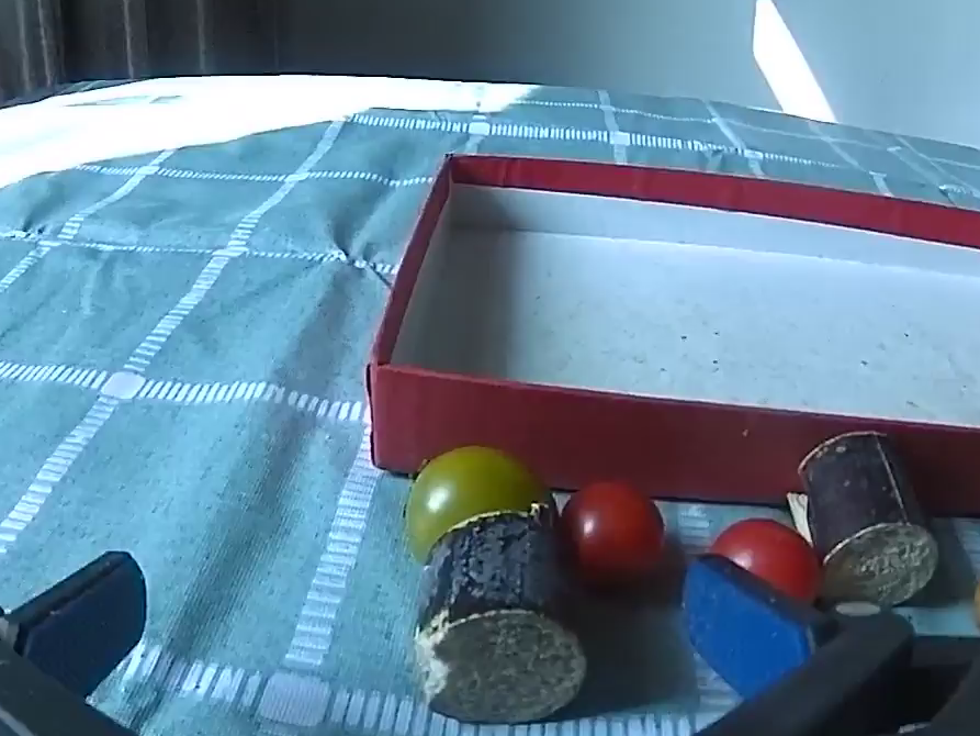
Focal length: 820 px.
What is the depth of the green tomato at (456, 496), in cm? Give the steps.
True size ~ 2.9 cm
Opposite edges: (405, 521), (523, 465)
Size in the image = sqrt((523 - 405)**2 + (521 - 465)**2) = 131 px
Depth = focal length * true size / size in the image = 820 * 2.9 / 131 = 18.2 cm
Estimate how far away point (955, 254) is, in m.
0.34
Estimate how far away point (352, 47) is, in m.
1.24
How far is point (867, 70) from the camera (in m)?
0.94
